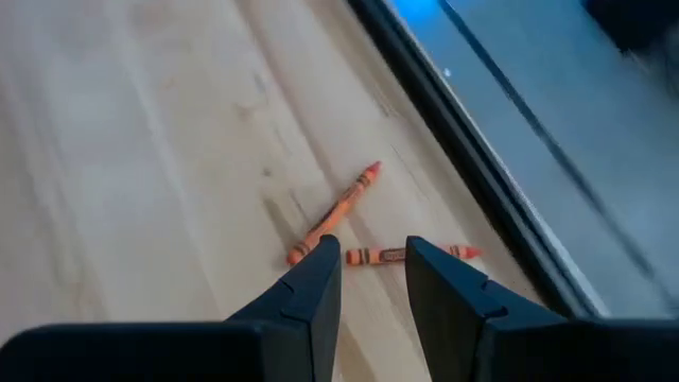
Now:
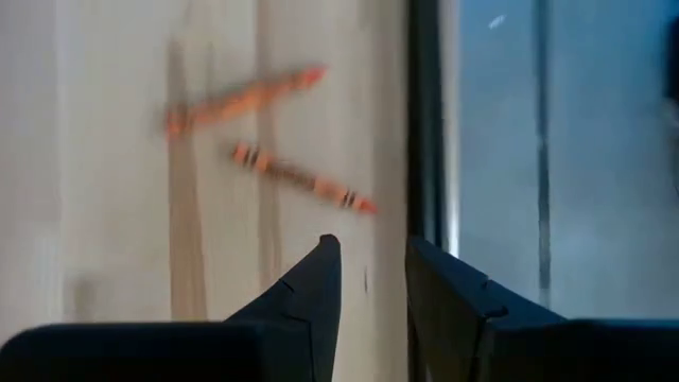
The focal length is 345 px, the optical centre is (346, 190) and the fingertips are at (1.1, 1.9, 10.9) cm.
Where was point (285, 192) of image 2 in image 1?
[401, 271]
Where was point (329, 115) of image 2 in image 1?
[400, 193]
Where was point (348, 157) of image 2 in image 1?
[433, 219]
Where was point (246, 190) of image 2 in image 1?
[372, 285]
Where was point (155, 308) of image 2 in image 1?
out of view
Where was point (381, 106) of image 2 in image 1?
[434, 167]
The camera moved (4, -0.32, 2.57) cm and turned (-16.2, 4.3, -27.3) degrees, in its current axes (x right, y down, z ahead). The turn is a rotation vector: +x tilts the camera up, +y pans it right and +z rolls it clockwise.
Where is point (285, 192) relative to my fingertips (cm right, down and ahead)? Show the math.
Match in image 1: (401, 271)
Lens distortion: small
Without the rotation = (401, 271) rotated by (16.2, -4.3, 27.3) degrees = (355, 185)
Disparity in x = 355 - 285 = 70 px
Pixels from centre = 355 - 346 = 9 px
Depth = (focal length * move right - pixels from centre * move ahead) / disparity = (345 * 4 - 9 * 2.57) / 70 = (1380 - 23.13) / 70 = 1356.87 / 70 = 19.4 cm
Right of the camera = (x - centre x) * depth / focal length = (285 - 346) * 19.4 / 345 = -3.4 cm
Down from the camera = (y - centre y) * depth / focal length = (192 - 190) * 19.4 / 345 = 0.1 cm
Offset = (right, down, depth) - fingertips = (-3.4, 0.1, 19.4) - (1.1, 1.9, 10.9) = (-4.5, -1.8, 8.5) cm
Between the fingers? no
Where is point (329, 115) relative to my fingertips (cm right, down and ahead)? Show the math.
Match in image 1: (400, 193)
Lens distortion: small
Without the rotation = (400, 193) rotated by (16.2, -4.3, 27.3) degrees = (391, 117)
Disparity in x = 391 - 329 = 62 px
Pixels from centre = 391 - 346 = 45 px
Depth = (focal length * move right - pixels from centre * move ahead) / disparity = (345 * 4 - 45 * 2.57) / 62 = (1380 - 115.65) / 62 = 1264.35 / 62 = 20.4 cm
Right of the camera = (x - centre x) * depth / focal length = (329 - 346) * 20.4 / 345 = -1.0 cm
Down from the camera = (y - centre y) * depth / focal length = (115 - 190) * 20.4 / 345 = -4.4 cm
Offset = (right, down, depth) - fingertips = (-1.0, -4.4, 20.4) - (1.1, 1.9, 10.9) = (-2.1, -6.3, 9.5) cm
Between the fingers? no
